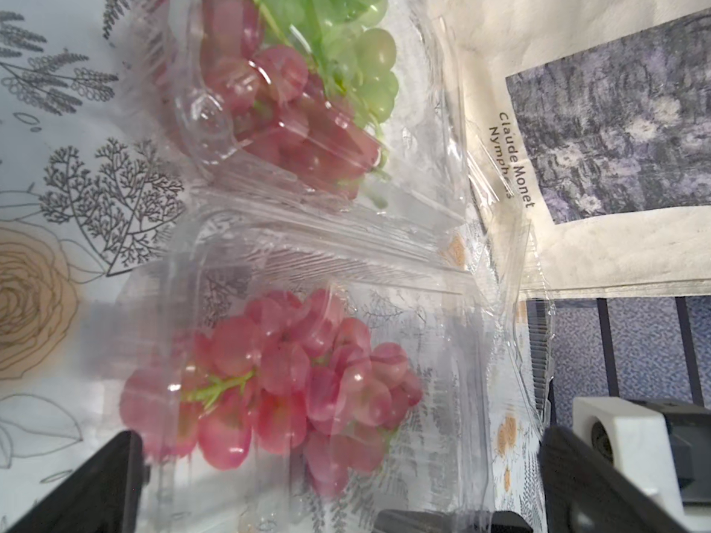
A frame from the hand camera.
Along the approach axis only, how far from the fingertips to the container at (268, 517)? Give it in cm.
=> 3.8
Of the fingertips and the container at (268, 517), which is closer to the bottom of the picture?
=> the container at (268, 517)
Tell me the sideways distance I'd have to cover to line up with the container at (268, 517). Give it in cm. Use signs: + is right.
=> -2.9
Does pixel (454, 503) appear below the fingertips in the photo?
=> yes
